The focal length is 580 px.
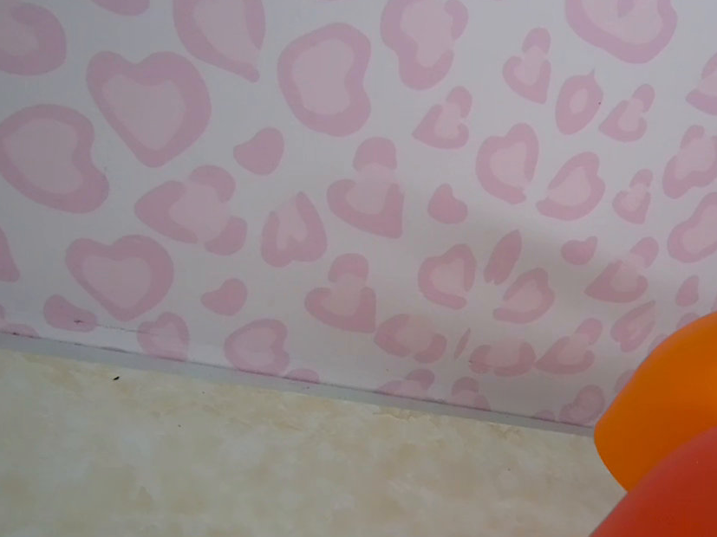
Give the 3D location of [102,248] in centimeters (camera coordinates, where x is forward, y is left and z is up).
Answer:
(49.1, 18.8, 1.0)

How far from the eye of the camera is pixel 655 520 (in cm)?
19.5

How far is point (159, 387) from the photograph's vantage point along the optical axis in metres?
0.49

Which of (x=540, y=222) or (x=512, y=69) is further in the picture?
(x=540, y=222)

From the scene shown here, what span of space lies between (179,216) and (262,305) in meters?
0.10

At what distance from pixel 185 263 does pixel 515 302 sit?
29.8 cm

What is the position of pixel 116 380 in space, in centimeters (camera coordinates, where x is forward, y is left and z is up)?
(48.1, 18.0, -8.4)

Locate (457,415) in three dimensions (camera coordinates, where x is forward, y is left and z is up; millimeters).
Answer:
(583, -104, -143)

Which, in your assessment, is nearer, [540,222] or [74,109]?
[74,109]

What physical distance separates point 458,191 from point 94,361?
316 mm

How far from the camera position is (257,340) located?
1.801ft

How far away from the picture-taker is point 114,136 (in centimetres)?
45.4

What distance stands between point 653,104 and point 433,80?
197 millimetres

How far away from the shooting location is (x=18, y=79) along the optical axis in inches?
17.02

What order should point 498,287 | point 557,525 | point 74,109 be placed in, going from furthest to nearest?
point 498,287
point 557,525
point 74,109

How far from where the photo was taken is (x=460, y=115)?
47.3 cm

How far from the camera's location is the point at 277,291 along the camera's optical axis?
1.729 ft

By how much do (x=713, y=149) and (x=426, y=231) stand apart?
28.0 cm

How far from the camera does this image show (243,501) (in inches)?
16.60

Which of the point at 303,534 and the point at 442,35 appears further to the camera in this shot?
the point at 442,35

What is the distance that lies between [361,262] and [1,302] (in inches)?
10.84

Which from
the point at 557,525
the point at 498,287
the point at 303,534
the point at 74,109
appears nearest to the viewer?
the point at 303,534

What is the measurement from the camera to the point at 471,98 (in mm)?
467
